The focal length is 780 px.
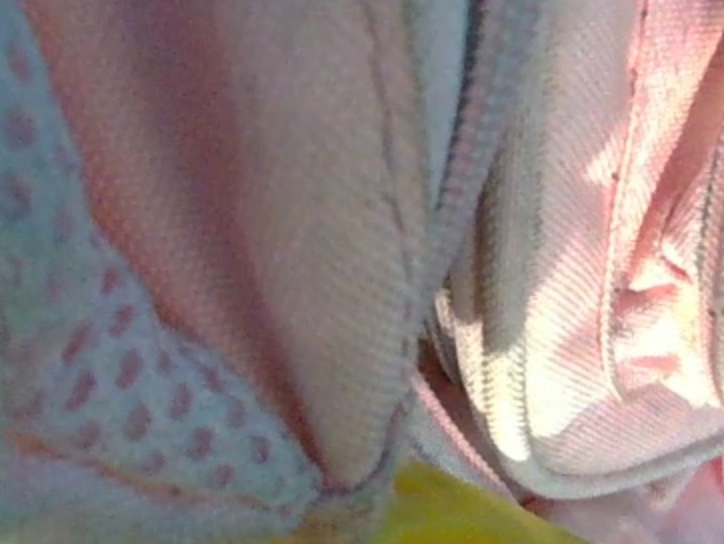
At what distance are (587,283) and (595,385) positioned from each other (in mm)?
19

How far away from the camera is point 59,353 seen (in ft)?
0.19

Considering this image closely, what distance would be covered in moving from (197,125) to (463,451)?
76mm

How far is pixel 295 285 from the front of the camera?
7.0 cm

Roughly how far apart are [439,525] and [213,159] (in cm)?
3.9

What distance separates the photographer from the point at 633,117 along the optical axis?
98 mm

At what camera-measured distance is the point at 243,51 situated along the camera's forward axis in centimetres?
6.4

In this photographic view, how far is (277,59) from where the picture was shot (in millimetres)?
64

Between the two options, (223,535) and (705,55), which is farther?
(705,55)

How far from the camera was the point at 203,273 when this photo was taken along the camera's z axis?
6.9 cm

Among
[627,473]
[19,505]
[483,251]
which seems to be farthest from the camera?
[627,473]

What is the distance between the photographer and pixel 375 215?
0.223 feet

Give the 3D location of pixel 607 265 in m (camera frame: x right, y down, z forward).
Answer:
(0.032, -0.001, 0.106)

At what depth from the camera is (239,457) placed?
0.07m

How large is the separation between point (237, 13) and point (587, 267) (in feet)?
0.20

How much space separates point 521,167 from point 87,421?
2.16 inches

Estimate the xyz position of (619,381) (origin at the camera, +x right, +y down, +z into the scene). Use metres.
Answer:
(0.038, 0.016, 0.119)

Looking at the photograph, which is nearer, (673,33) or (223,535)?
(223,535)

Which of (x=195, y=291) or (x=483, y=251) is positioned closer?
(x=195, y=291)

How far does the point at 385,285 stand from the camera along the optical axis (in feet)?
0.23

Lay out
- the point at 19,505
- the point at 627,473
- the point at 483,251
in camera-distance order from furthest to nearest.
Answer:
1. the point at 627,473
2. the point at 483,251
3. the point at 19,505

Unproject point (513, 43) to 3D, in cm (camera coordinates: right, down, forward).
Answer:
(1.4, -2.1, 7.0)
